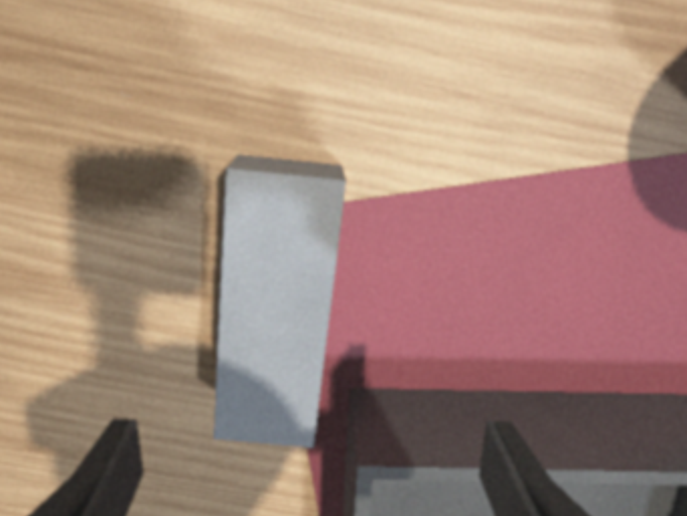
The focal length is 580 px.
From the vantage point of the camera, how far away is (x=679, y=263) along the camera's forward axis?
0.745 ft

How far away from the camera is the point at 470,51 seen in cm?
19.9

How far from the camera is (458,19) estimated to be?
0.196 m

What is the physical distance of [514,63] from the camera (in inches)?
7.93

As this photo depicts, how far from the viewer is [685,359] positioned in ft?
0.791

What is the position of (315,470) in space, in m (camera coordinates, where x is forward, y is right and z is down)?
(0.251, -0.013, 0.095)

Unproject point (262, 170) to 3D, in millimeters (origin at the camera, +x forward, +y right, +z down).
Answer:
(181, -26, -27)

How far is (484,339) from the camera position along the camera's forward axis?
234mm

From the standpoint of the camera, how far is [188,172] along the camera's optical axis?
8.14 inches

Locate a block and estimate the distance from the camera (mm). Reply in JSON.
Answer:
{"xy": [275, 297], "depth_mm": 192}

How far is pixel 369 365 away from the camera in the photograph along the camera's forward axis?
235 millimetres
